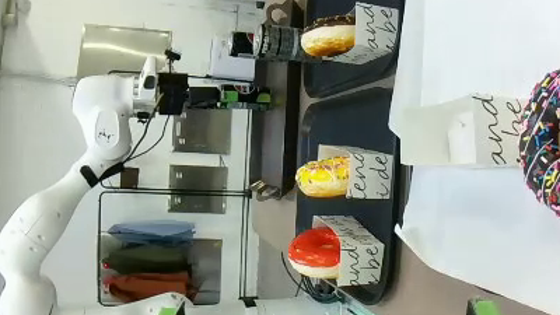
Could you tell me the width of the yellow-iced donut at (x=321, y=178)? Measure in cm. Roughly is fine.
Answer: About 4 cm, judging by the image.
